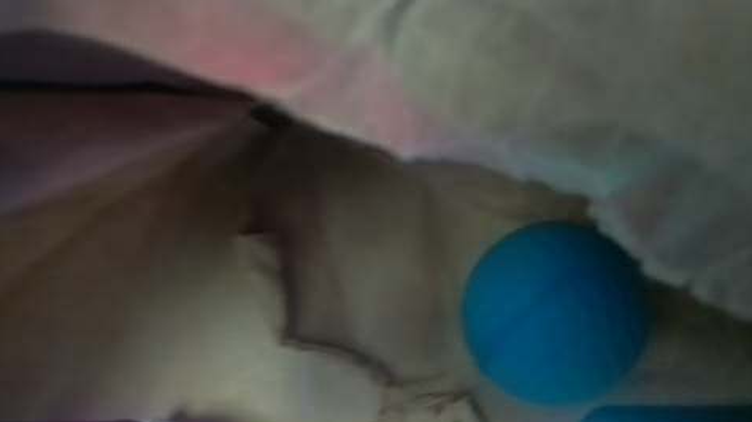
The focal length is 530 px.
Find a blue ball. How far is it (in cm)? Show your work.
Location: (556, 299)
Endpoints: (490, 249), (619, 378)
Span in the image = √((619 − 490)² + (378 − 249)²) = 182 px
Physical span ≈ 3.7 cm
Distance = focal length × physical span / span in the image = 530 × 3.7 / 182 = 10.8 cm
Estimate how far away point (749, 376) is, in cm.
12.5
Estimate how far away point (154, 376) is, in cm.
14.4
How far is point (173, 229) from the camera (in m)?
0.142
